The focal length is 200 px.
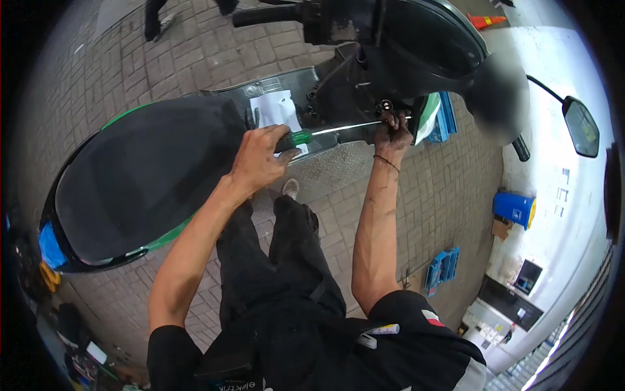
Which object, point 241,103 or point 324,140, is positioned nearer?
point 241,103

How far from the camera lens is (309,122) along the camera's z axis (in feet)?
2.77

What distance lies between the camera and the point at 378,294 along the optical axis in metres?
0.30

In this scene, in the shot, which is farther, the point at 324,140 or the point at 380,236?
the point at 324,140

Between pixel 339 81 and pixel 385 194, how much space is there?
613 mm

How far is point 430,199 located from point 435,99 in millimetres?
1638

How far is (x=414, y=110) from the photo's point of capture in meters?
0.42

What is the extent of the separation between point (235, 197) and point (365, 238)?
0.791 ft

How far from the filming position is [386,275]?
32.0 cm

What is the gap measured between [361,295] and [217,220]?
10.98 inches

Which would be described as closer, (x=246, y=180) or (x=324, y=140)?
(x=246, y=180)

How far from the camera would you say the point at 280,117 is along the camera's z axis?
782 millimetres

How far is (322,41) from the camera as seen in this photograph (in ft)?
0.80

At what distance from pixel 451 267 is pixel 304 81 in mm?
2825

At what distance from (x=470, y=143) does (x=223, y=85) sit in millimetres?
2667

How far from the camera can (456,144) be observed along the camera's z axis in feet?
5.82

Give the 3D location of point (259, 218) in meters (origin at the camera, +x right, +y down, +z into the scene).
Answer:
(-0.370, 0.167, 1.324)

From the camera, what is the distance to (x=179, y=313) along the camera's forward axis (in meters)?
0.22

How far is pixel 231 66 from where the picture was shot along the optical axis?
3.219ft

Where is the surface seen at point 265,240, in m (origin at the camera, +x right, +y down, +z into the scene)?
(-0.347, 0.336, 1.384)

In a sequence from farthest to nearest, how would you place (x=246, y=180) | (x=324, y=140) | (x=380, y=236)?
(x=324, y=140) → (x=380, y=236) → (x=246, y=180)

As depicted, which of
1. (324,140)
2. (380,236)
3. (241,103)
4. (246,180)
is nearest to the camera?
(246,180)

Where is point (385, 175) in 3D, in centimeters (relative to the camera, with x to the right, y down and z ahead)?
(14.3, -3.6, 38.4)
